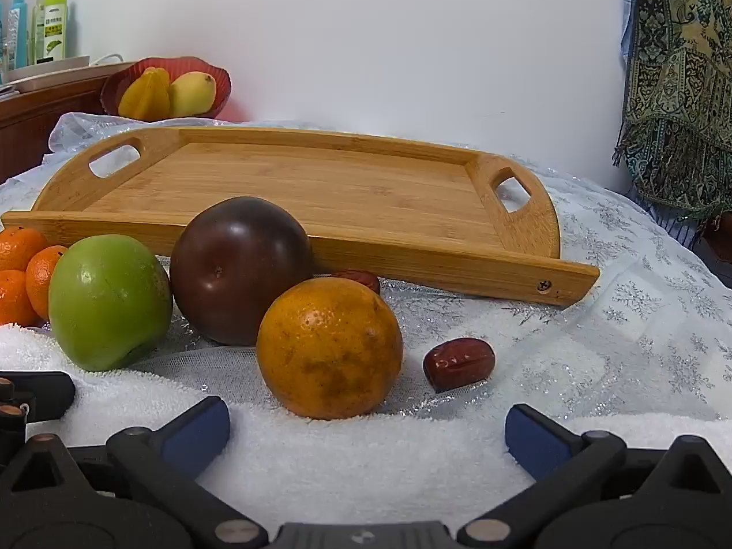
- If something were placed exactly halfway between the green apple and the dark purple fruit located at (242, 252), would it appear to the right of the green apple? Format: JSON
- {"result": "yes"}
- Along the camera's left-right direction, which way would the green apple have to move to get closer to the dark purple fruit located at (242, 252): right or left? Format: JSON
- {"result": "right"}
- Pushing the red bowl located at (117, 83) leftward: does that bring it nearer the image centre? Format: JSON
- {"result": "no"}
